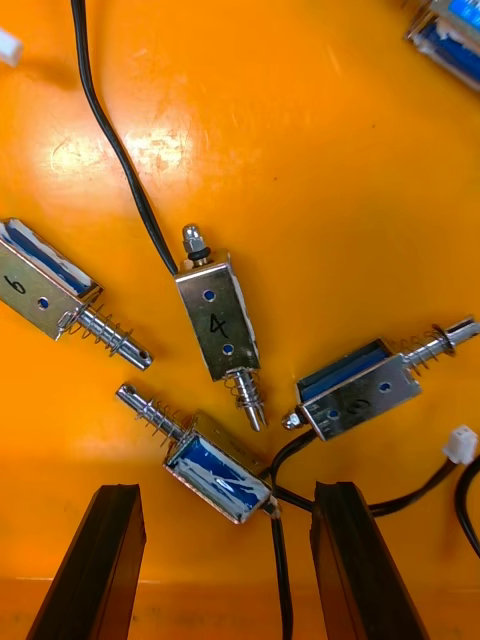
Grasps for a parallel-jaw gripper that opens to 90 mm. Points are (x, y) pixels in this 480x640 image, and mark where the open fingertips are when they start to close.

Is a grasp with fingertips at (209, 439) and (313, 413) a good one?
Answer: No

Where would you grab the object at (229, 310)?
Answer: [[153, 331], [285, 274]]

